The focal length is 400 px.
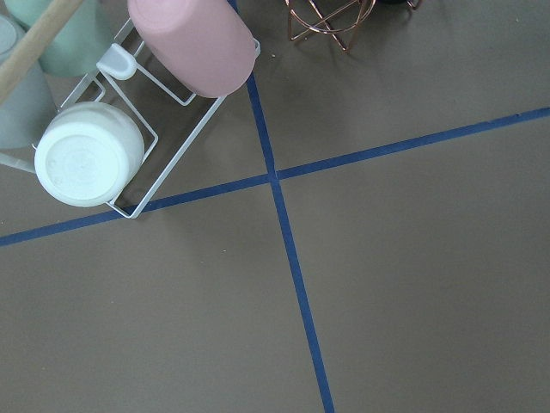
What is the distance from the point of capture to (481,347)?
15.95 inches

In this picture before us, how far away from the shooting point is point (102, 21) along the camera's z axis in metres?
0.332

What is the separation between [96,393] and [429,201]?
0.395 metres

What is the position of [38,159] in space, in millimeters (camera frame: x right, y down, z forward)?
(-153, -32, 257)

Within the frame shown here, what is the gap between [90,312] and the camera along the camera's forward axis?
0.413 m

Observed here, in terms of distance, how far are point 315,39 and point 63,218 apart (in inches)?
12.96

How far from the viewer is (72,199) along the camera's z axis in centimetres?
26.9

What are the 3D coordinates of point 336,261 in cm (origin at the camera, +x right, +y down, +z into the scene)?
(6.3, 5.4, 41.3)

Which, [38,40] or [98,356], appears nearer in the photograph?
[38,40]

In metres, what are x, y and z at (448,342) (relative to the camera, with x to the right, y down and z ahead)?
(0.176, 0.135, 0.406)

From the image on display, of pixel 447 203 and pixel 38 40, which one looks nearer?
pixel 38 40

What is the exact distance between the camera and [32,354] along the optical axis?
412mm

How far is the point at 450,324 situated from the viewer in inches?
16.03

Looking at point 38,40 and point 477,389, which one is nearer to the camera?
point 38,40

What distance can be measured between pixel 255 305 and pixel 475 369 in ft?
0.761

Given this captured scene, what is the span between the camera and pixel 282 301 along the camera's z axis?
1.349 ft

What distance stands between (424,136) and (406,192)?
62 millimetres

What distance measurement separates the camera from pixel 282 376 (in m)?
0.406

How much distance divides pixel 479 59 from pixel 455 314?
0.883 feet

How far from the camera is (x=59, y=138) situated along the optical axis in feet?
0.842

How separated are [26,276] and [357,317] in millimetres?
348
